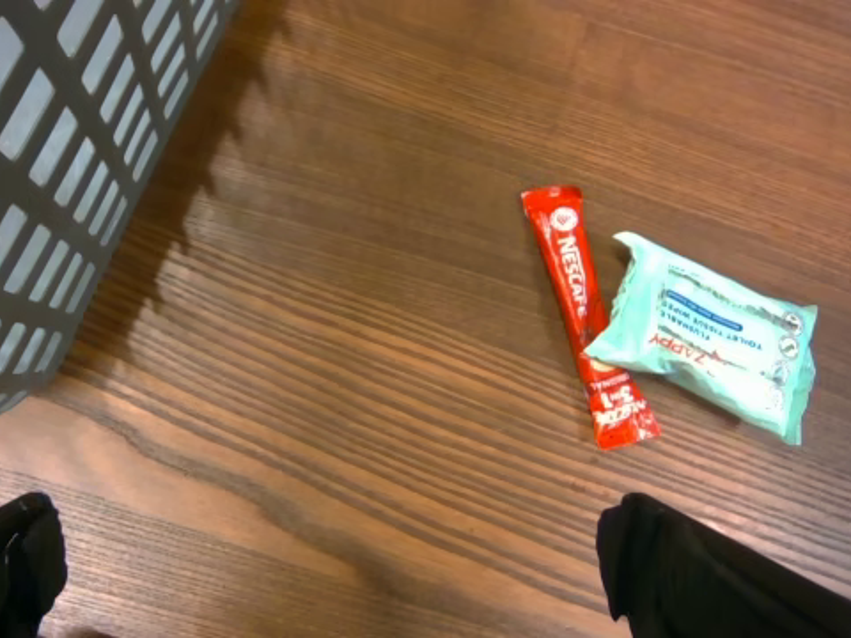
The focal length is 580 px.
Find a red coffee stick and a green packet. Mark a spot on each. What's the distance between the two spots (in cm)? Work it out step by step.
Red coffee stick: at (554, 204), depth ≈ 33.5 cm
Green packet: at (699, 330), depth ≈ 30.6 cm
Offset in the image plane ≈ 9.9 cm
Depth offset = 33.5 - 30.6 = 2.9 cm
Straight-line distance = √(offset in the image plane² + depth offset²) = √(9.9² + 2.9²) = 10.3 cm
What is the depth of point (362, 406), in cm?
32.1
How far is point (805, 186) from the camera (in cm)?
35.5
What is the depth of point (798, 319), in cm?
31.7
